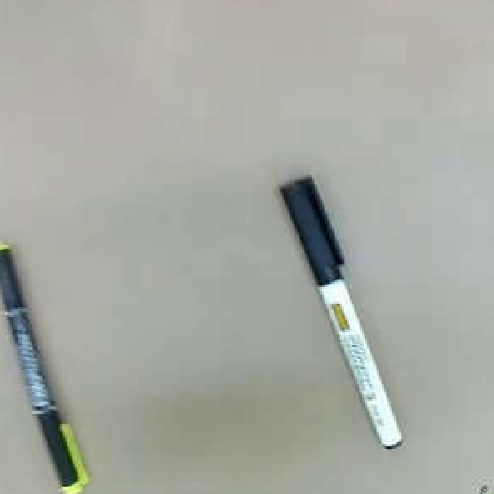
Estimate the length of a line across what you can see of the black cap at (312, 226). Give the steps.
Actual span ≈ 4.9 cm
Edges: (295, 182), (335, 281)
Span in pixels = √((335 − 295)² + (281 − 182)²) = 107 px
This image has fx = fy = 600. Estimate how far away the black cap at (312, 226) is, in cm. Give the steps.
Distance from the camera = focal length × actual span ÷ span in pixels = 600 × 4.9 ÷ 107 = 27.5 cm
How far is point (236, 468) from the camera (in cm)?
30.2
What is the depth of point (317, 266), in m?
0.273
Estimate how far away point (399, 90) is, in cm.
26.5
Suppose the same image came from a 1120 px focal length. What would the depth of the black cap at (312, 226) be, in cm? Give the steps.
Distance from the camera = focal length × actual span ÷ span in pixels = 1120 × 4.9 ÷ 107 = 51.3 cm
